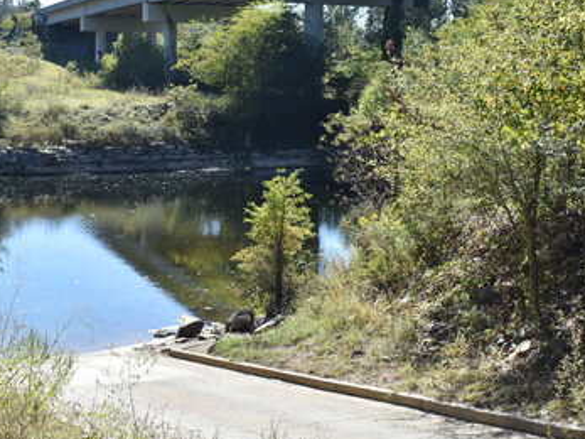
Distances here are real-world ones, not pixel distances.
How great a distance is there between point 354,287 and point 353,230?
2642 millimetres

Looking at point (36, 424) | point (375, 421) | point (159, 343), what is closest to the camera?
point (36, 424)

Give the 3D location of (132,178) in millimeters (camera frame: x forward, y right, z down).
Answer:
(45952, -7772, -2001)

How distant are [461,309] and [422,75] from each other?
397cm

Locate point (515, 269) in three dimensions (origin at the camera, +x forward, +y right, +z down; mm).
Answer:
(12023, 2743, 609)

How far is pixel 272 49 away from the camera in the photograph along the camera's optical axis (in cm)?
5284

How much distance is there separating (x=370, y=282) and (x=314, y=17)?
39107 mm

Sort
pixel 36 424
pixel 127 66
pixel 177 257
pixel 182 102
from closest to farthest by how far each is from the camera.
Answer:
1. pixel 36 424
2. pixel 177 257
3. pixel 182 102
4. pixel 127 66

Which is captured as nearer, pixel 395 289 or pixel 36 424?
pixel 36 424

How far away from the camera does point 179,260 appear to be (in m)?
24.9

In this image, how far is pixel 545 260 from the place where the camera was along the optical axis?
455 inches

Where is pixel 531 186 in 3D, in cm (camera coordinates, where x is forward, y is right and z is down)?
(1118, 275, -38)

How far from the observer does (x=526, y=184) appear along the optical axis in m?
11.2

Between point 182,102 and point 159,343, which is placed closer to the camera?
point 159,343

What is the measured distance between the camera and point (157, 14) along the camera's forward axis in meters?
66.5

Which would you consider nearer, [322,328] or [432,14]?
[322,328]

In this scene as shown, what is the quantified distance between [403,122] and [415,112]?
0.79 feet

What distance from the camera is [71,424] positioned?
236 inches

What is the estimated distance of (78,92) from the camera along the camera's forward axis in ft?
194

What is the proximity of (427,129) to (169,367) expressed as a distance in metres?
4.76

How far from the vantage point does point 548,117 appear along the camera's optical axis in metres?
9.83

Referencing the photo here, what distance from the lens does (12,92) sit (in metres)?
53.9

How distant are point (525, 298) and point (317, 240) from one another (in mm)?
15681
